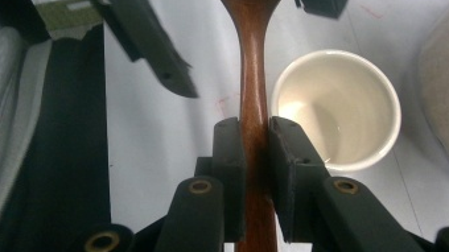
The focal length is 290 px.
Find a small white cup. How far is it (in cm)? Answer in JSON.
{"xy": [333, 94], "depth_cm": 18.0}
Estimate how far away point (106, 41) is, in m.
0.229
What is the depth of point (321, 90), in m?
0.182
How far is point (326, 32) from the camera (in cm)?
23.0
